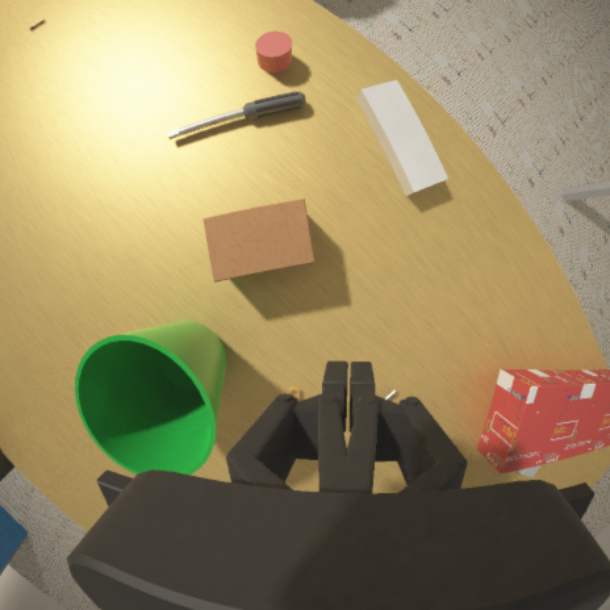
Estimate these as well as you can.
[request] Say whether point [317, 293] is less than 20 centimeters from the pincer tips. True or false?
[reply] true
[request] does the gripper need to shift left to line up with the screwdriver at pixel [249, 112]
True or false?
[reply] true
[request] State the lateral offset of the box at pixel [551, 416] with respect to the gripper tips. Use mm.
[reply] right by 202 millimeters
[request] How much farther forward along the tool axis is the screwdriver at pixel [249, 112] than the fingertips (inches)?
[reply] 3 inches
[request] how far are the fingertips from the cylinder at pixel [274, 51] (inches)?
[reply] 10 inches
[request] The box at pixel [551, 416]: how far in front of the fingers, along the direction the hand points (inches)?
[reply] 4 inches
